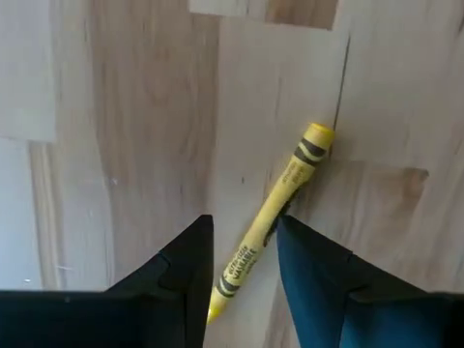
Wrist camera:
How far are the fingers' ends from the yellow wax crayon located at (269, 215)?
~0.9 centimeters
